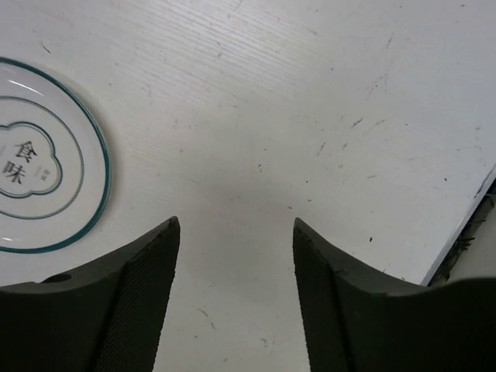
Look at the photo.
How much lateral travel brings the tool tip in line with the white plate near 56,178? 189 mm to the left.
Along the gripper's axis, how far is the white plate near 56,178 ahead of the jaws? 119 mm.
